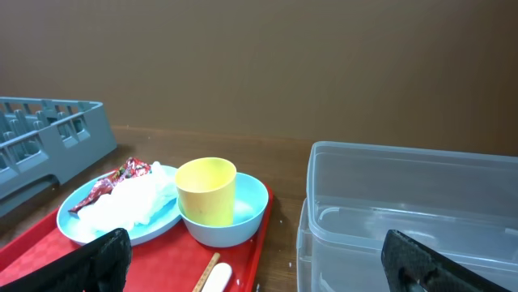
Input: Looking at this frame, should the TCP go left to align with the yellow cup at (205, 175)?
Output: yes
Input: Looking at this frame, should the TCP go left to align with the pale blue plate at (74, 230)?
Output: yes
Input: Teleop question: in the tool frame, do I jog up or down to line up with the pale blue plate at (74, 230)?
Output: down
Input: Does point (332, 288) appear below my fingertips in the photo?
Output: yes
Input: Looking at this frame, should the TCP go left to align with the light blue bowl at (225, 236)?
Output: yes
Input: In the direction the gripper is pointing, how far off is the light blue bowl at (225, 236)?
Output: 16.5 centimetres
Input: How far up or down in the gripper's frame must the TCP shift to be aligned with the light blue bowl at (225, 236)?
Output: 15.5 centimetres down
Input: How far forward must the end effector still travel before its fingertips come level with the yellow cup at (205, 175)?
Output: 23.1 centimetres
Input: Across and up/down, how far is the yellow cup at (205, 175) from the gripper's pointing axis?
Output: 6.9 centimetres left, 11.2 centimetres down
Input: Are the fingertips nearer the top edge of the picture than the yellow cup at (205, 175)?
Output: no
